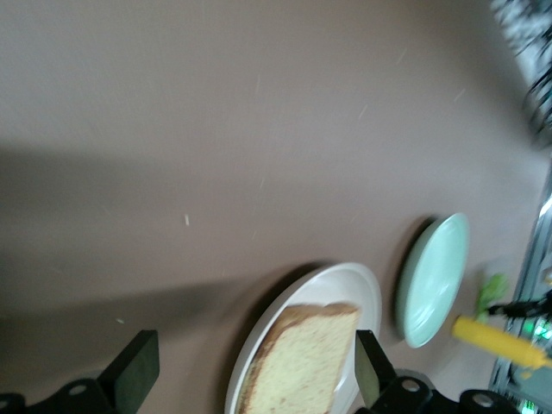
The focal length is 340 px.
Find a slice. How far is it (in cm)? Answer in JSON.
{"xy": [294, 373], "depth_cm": 28.1}
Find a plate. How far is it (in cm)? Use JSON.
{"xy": [432, 275], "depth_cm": 52.4}
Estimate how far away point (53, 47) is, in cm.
14.2
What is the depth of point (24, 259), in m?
0.151
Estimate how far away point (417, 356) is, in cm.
58.7
